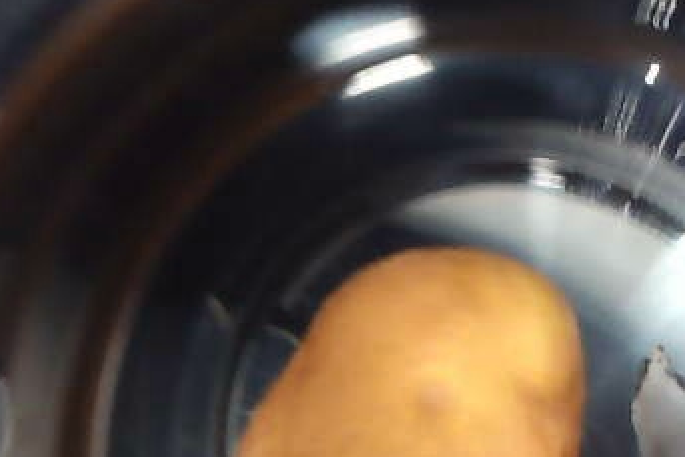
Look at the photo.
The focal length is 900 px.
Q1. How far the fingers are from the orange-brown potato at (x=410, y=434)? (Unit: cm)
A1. 2.2

